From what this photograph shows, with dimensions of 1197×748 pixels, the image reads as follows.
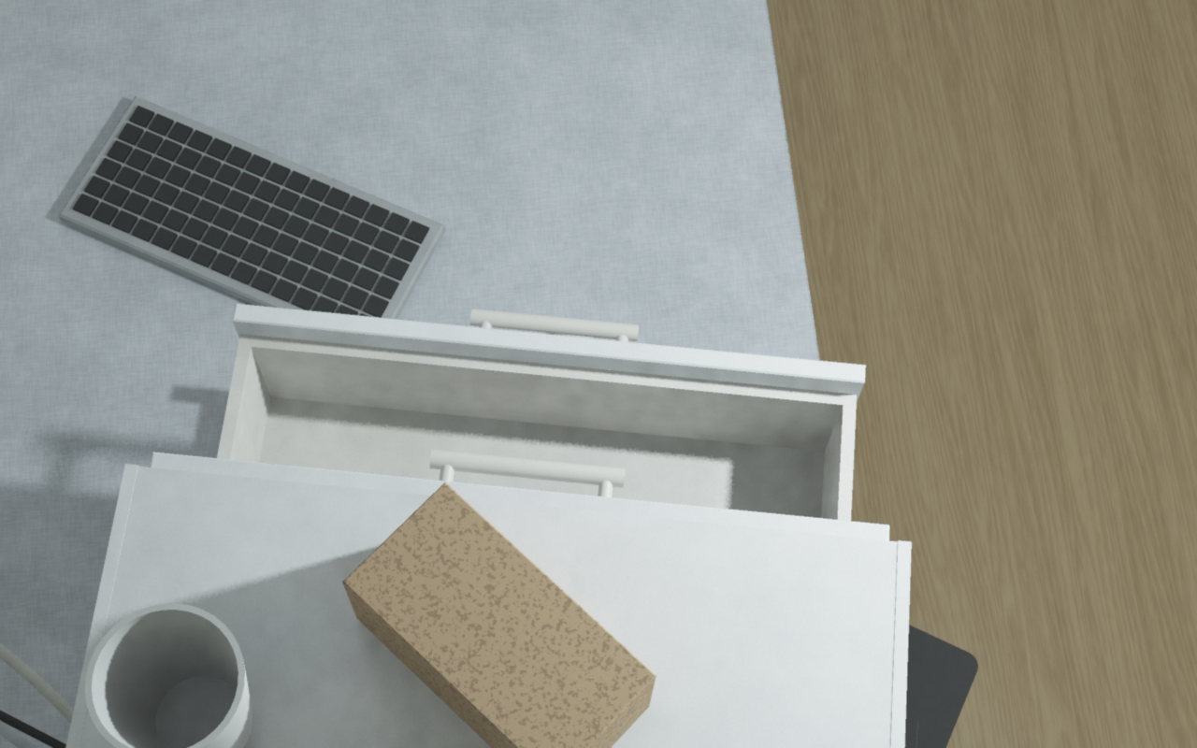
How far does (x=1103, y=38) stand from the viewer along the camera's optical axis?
267.3 centimetres

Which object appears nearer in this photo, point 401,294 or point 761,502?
point 761,502

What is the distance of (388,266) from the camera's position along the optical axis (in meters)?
1.516

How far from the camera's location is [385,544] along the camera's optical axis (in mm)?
869

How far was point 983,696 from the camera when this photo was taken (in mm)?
2295

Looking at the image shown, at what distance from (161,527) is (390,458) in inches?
11.04

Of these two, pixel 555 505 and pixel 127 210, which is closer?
pixel 555 505

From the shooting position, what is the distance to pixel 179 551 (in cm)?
93.8

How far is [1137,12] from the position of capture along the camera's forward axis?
2.692 m

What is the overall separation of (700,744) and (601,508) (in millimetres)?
137

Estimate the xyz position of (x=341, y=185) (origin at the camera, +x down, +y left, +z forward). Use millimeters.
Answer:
(-161, 220, 1548)

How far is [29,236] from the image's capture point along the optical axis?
1539 mm

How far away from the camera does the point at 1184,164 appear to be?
8.515ft

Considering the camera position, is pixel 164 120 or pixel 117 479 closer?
pixel 117 479

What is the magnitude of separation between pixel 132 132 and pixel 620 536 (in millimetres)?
796

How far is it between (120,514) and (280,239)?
609 millimetres

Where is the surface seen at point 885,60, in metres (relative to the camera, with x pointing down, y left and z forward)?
(-0.460, -0.421, 2.652)

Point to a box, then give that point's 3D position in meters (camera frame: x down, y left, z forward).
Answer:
(496, 633), at (0.123, 0.048, 0.853)
